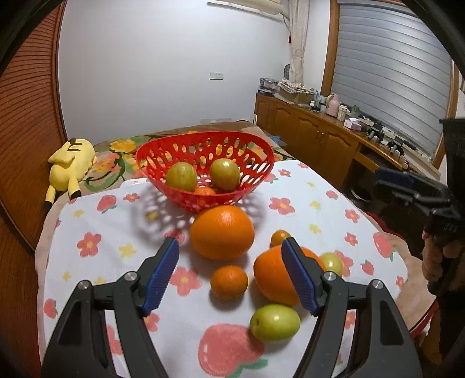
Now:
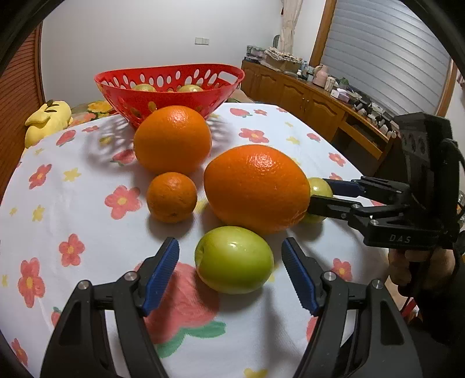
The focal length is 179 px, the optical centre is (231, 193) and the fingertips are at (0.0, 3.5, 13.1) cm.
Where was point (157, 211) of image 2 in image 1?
[222, 296]
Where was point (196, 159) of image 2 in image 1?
[243, 249]
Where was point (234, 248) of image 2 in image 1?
[277, 320]
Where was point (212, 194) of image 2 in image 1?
[259, 280]
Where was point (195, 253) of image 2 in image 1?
[251, 322]
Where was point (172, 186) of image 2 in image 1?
[232, 280]
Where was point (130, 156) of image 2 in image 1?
[180, 235]
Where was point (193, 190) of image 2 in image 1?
[246, 279]
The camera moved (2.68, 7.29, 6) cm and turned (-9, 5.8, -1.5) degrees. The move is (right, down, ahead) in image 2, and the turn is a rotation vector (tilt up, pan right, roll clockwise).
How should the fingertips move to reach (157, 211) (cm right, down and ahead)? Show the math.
In image 1: (222, 296)
Lens distortion: too large to triangulate
Estimated depth ≈ 13.7 cm
Right of the camera ≈ -6.0 cm
Down from the camera ≈ 1.5 cm
Offset = (right, down, depth) - fingertips = (-6.0, 1.5, 13.7) - (0.0, 3.5, 13.1) = (-6.0, -2.0, 0.6) cm
If I closed now, would that point be between the fingertips? no
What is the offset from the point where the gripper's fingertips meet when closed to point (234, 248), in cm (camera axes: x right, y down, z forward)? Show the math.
In image 1: (277, 320)
Lens distortion: too large to triangulate
Estimated depth ≈ 10.5 cm
Right of the camera = (x - centre x) · depth / focal length = (234 - 231) · 10.5 / 179 = 0.2 cm
Down from the camera = (y - centre y) · depth / focal length = (248 - 193) · 10.5 / 179 = 3.2 cm
Offset = (right, down, depth) - fingertips = (0.2, 3.2, 10.5) - (0.0, 3.5, 13.1) = (0.2, -0.3, -2.6) cm
If I closed now, would that point be between the fingertips? yes
